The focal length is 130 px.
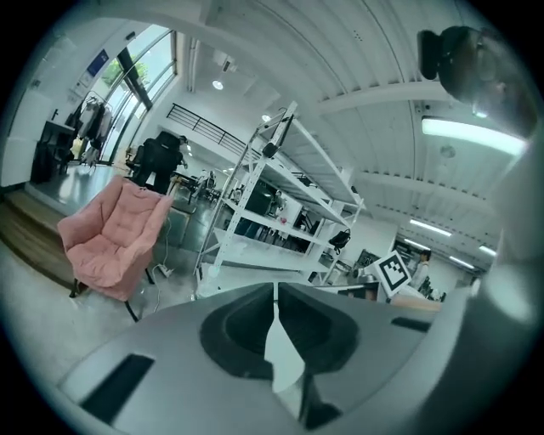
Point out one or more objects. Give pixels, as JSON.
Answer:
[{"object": "pink chair", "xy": [115, 234]}]

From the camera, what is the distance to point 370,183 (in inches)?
112.73

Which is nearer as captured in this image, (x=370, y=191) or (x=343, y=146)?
(x=343, y=146)

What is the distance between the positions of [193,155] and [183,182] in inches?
81.34

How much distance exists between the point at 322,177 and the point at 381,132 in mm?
1238

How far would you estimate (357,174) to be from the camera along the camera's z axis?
8.933ft

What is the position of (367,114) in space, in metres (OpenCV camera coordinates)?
(1.316, -1.471, 1.254)

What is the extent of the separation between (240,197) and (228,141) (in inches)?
257.10

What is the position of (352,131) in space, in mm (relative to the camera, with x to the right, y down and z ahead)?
(1332, -1491, 1729)

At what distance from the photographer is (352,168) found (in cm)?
241.7

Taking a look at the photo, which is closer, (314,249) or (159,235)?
(159,235)

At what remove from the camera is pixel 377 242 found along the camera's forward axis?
13.990 feet

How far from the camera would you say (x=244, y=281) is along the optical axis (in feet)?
4.928

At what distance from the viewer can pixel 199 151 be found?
19.149ft

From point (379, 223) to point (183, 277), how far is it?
622.3 cm

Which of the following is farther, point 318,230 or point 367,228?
point 367,228

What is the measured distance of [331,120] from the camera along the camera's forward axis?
1738mm

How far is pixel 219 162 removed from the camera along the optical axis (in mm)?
6538
